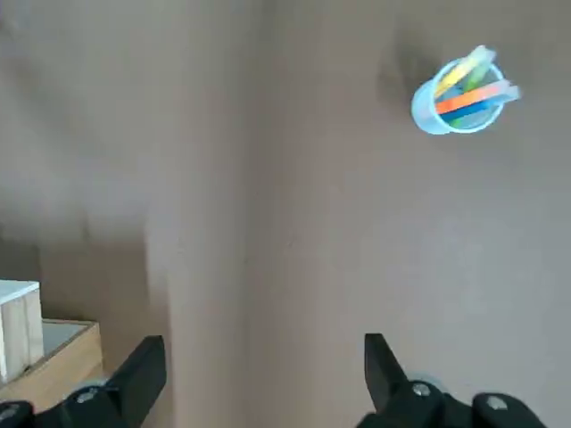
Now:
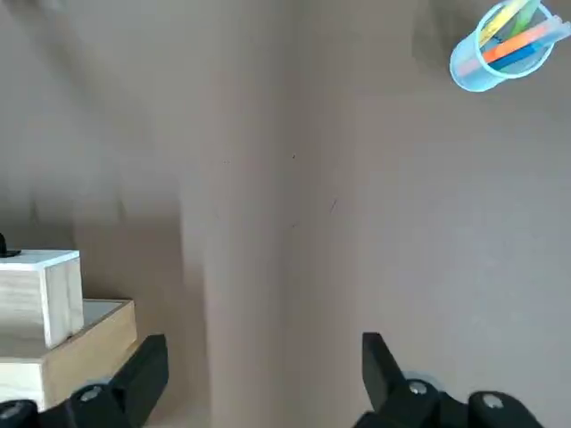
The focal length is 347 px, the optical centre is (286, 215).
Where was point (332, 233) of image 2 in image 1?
[294, 264]
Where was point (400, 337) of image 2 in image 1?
[356, 363]
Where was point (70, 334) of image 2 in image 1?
[28, 366]
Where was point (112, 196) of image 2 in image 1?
[77, 220]
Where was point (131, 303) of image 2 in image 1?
[96, 326]
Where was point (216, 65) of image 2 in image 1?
[182, 95]
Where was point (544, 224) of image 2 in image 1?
[494, 262]
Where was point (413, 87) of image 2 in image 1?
[376, 127]
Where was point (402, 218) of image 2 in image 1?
[362, 252]
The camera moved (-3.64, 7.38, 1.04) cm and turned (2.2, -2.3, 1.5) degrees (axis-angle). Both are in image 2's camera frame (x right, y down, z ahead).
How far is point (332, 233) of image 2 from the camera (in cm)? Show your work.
Same point in image 1: (294, 264)
Lens distortion: small
With the camera's turn undone = (294, 264) rotated by (-2.2, 2.3, -1.5) degrees = (310, 277)
Disparity in y = 277 - 233 = 44 px
Pixels from centre = 277 - 215 = 62 px
Depth = (focal length × move down - pixels from centre × move ahead) / disparity = (347 × 7.38 - 62 × 1.04) / 44 = (2560.86 - 64.48) / 44 = 2496.38 / 44 = 56.7 cm
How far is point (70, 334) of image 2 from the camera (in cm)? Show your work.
Same point in image 1: (28, 366)
Lens distortion: small
With the camera's turn undone = (28, 366) rotated by (-2.2, 2.3, -1.5) degrees = (49, 384)
Disparity in y = 384 - 334 = 50 px
Pixels from centre = 384 - 215 = 169 px
Depth = (focal length × move down - pixels from centre × move ahead) / disparity = (347 × 7.38 - 169 × 1.04) / 50 = (2560.86 - 175.76) / 50 = 2385.1 / 50 = 47.7 cm
